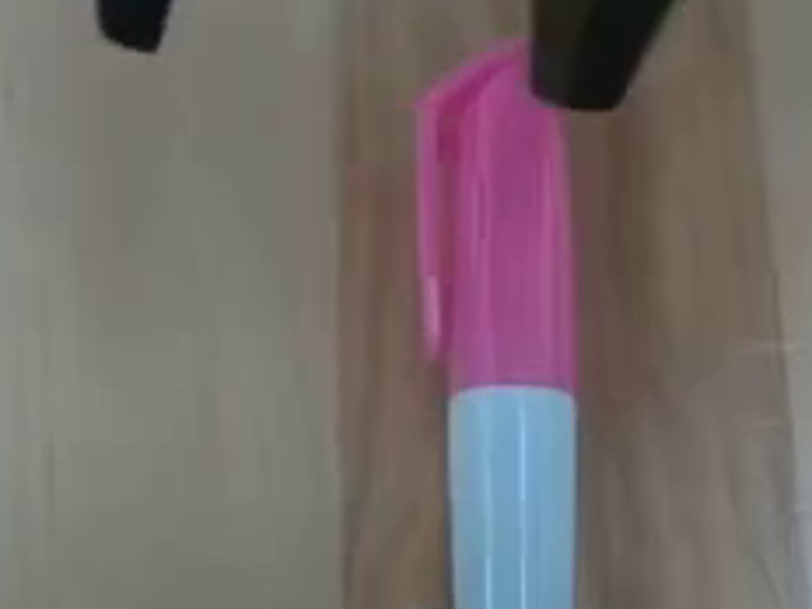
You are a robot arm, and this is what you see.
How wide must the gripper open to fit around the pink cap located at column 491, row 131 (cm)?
From the image, the width of the pink cap located at column 491, row 131 is estimated at 1.5cm.

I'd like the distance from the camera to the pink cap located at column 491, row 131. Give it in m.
The camera sees the pink cap located at column 491, row 131 at a depth of 0.108m.

